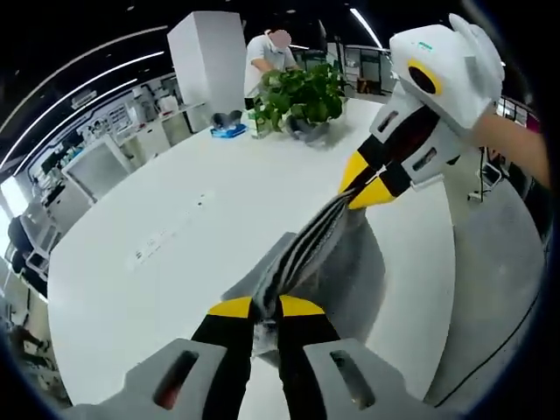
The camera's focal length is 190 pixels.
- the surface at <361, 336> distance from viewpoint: 7 in
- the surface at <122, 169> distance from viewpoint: 31 in
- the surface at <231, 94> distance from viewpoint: 107 in
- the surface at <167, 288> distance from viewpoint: 11 in
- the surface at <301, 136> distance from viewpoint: 25 in
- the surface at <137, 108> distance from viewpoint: 87 in
